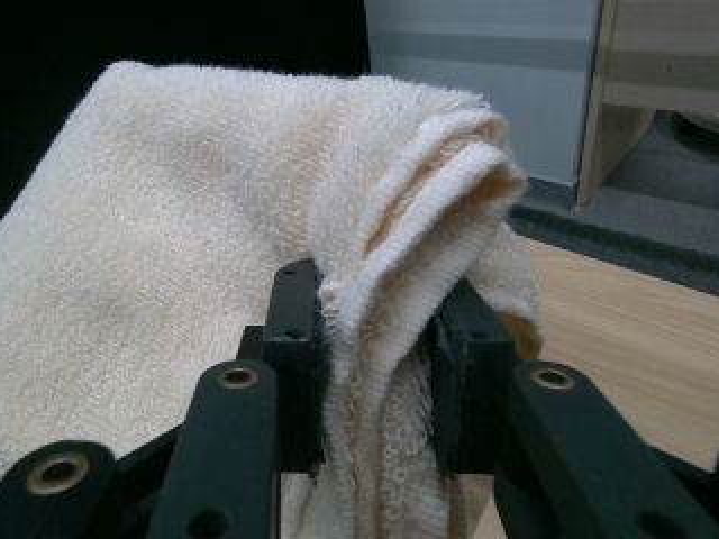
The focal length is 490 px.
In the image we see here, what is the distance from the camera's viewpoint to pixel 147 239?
4.14 inches

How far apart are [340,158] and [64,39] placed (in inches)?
40.12

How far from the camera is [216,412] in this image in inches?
2.35

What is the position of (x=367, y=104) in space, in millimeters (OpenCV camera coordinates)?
(1, -29, 86)

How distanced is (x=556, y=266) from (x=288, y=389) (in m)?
0.450

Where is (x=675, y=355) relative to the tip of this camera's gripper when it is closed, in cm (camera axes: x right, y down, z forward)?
(23.6, 5.9, 27.0)

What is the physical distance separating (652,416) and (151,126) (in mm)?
368

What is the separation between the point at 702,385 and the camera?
0.361 metres

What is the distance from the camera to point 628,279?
0.450m

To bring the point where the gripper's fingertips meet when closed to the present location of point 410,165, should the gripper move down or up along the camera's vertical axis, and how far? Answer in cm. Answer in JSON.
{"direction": "up", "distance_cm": 2.3}

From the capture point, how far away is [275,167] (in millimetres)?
93

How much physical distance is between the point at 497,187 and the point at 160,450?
2.49 inches

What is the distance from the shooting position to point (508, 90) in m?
1.393

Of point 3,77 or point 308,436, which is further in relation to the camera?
point 3,77

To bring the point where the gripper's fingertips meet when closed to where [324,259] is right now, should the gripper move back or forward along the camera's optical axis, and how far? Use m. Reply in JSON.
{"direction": "back", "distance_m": 0.026}

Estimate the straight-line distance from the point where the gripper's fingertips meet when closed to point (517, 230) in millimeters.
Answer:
1473

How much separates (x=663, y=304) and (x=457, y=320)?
420mm

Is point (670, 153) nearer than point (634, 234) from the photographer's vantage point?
No

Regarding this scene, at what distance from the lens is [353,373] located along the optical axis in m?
0.079

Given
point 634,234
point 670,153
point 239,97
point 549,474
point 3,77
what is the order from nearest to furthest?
point 549,474, point 239,97, point 3,77, point 634,234, point 670,153

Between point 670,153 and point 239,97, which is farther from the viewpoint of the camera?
point 670,153

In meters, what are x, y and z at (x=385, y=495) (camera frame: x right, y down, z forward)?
(0.004, 0.039, 0.084)

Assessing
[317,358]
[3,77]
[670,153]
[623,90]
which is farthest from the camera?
[670,153]

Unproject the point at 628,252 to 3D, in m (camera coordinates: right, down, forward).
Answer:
(0.726, -0.046, 1.378)

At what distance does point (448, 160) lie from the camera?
0.251ft

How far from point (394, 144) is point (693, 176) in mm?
1760

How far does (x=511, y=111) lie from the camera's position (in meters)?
1.428
